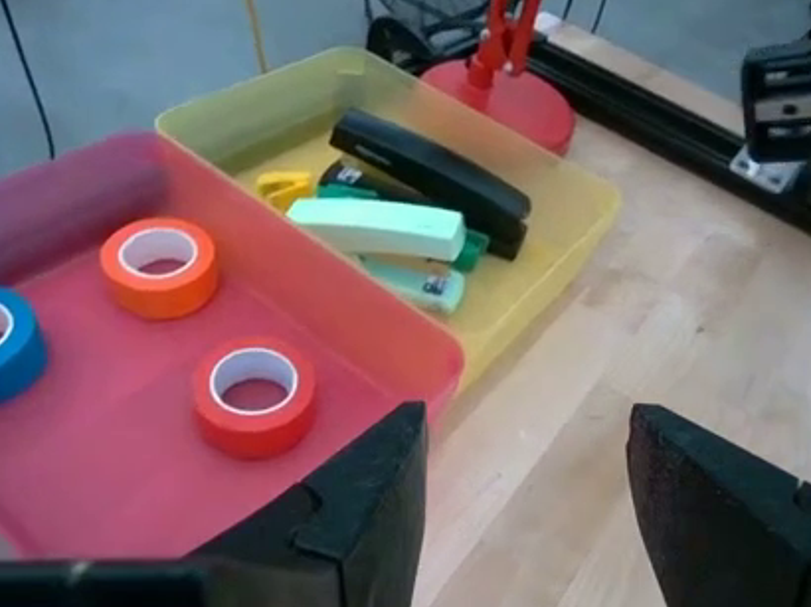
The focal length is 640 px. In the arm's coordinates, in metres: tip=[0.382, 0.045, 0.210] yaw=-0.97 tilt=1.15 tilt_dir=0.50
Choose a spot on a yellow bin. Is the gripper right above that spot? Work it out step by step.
Yellow bin: pixel (568, 267)
Spot straight below the gripper: below the image
Offset right in the image ≈ 0.095 m
Offset up in the image ≈ 0.246 m
Image right, in the arm's axes = (cos(yaw), sin(yaw)) = (cos(-0.97), sin(-0.97)) = (0.565, -0.825)
Image up, in the arm's axes = (-sin(yaw), cos(yaw)) = (0.825, 0.565)
Move = offset right × image right + offset up × image up = 0.095 × (0.565, -0.825) + 0.246 × (0.825, 0.565) = (0.257, 0.061) m
Goal = tip + move = (0.382, 0.045) + (0.257, 0.061) = (0.639, 0.106) m
Distance to move = √(0.257² + 0.061²) = 0.264 m
Lined up (within 0.02 m)? 0.264 ≥ 0.02, so no
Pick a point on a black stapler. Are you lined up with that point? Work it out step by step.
Black stapler: pixel (430, 171)
Spot straight below the gripper: below the image
Offset right in the image ≈ 0.001 m
Offset up in the image ≈ 0.313 m
Image right, in the arm's axes = (cos(yaw), sin(yaw)) = (cos(-0.97), sin(-0.97)) = (0.565, -0.825)
Image up, in the arm's axes = (-sin(yaw), cos(yaw)) = (0.825, 0.565)
Move = offset right × image right + offset up × image up = 0.001 × (0.565, -0.825) + 0.313 × (0.825, 0.565) = (0.259, 0.176) m
Goal = tip + move = (0.382, 0.045) + (0.259, 0.176) = (0.641, 0.221) m
Distance to move = √(0.259² + 0.176²) = 0.313 m
Lined up (within 0.02 m)? 0.313 ≥ 0.02, so no
